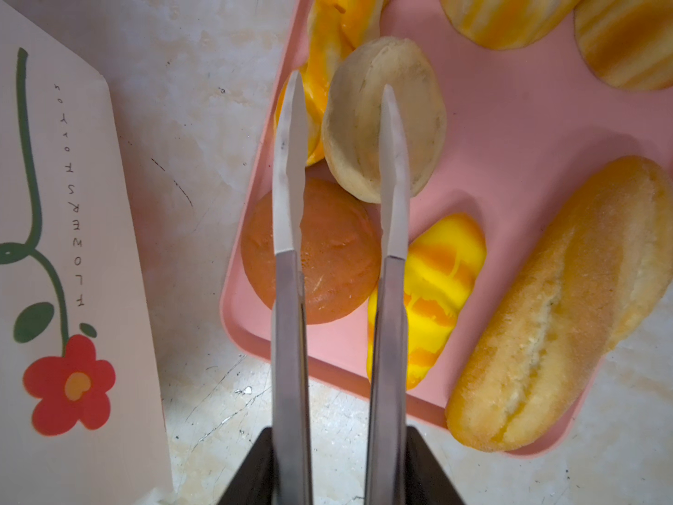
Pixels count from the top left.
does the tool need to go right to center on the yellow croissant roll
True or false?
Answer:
true
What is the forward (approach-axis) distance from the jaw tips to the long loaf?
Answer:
3.3 inches
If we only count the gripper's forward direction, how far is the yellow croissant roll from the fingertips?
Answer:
4.0 inches
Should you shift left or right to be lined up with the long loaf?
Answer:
right
